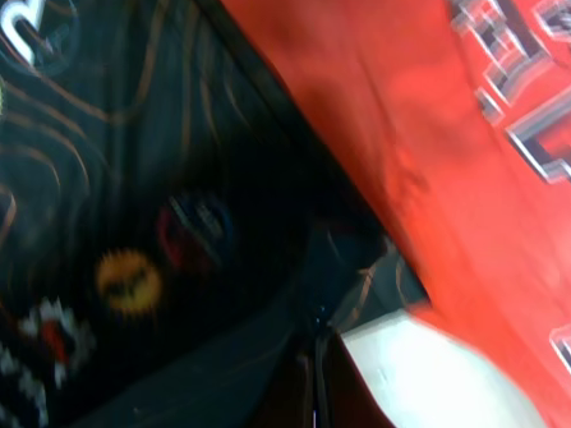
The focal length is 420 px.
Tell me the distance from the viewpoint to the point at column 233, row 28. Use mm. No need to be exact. 190 millimetres
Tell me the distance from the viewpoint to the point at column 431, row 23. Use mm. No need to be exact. 171 millimetres
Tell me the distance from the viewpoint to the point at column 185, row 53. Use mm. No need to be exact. 196 millimetres
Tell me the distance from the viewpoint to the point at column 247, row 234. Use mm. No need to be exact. 216 millimetres
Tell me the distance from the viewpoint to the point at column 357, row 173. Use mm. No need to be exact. 199 millimetres
